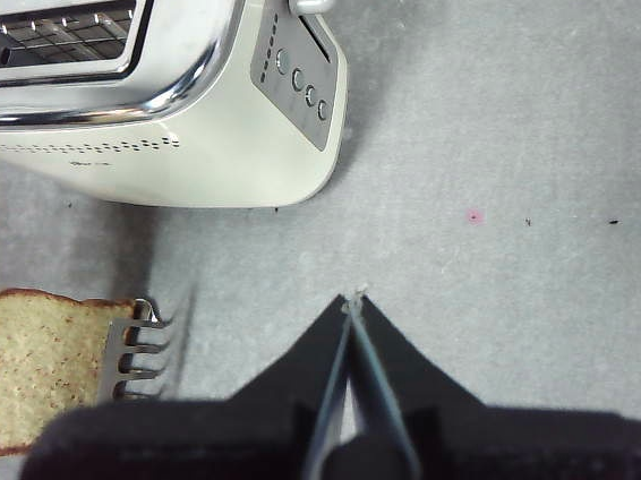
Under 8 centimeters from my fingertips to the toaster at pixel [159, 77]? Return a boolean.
false

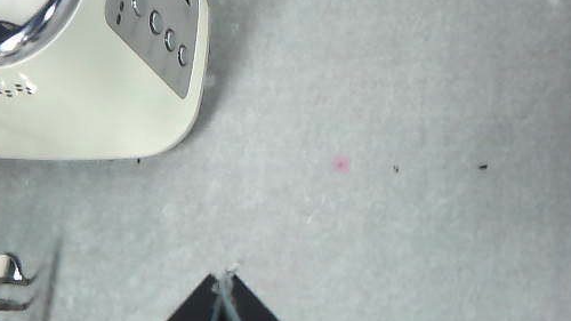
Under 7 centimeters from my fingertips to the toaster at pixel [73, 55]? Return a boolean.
false

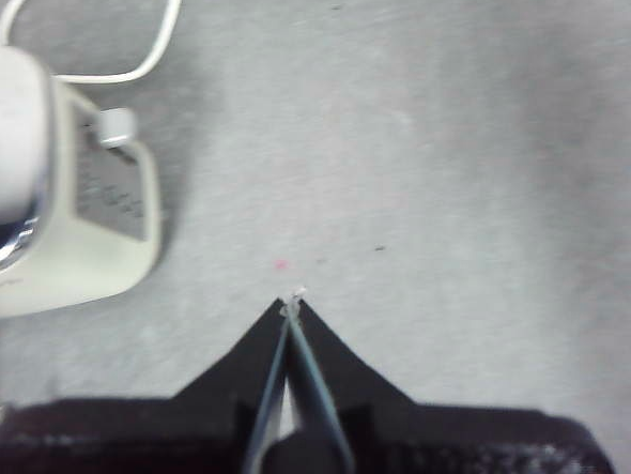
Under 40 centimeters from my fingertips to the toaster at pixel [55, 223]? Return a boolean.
true

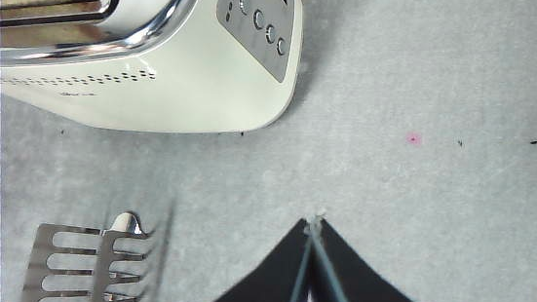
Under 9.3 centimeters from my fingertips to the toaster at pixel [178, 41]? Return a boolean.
false

